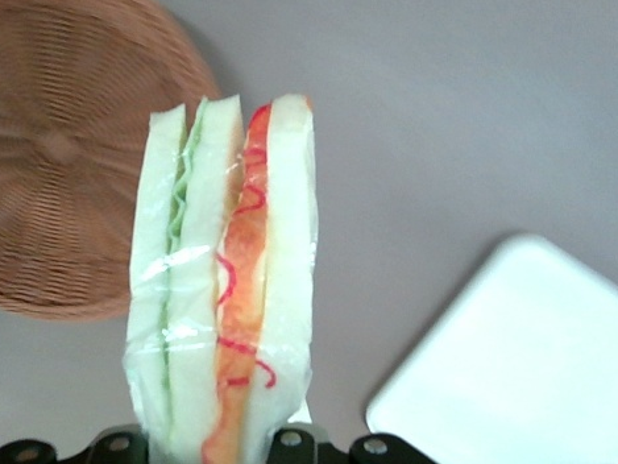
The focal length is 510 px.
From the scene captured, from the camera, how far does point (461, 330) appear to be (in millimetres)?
503

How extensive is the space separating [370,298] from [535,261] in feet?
0.512

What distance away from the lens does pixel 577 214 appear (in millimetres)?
471

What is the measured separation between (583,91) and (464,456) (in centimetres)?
38.2

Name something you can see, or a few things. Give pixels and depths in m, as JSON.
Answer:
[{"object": "basket", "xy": [23, 143], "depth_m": 0.413}, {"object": "sandwich", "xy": [220, 314], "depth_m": 0.124}, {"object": "tray", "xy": [550, 367], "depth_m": 0.520}]

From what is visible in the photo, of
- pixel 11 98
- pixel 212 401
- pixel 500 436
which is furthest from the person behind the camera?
pixel 500 436

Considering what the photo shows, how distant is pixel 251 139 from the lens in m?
0.141

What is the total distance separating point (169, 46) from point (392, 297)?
295 mm

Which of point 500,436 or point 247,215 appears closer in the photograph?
point 247,215

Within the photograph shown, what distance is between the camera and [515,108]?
0.437 metres

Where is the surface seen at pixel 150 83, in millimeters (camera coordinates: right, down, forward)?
(-127, -119, 404)

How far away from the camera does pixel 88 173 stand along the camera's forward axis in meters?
0.428

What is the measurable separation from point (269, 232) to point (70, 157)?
14.02 inches

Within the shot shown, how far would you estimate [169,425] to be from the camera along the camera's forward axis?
0.121 m

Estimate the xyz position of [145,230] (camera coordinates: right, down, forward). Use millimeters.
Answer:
(-44, -1, 137)

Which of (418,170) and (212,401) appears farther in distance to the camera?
(418,170)

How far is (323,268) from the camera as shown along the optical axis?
480 millimetres

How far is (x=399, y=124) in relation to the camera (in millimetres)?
439
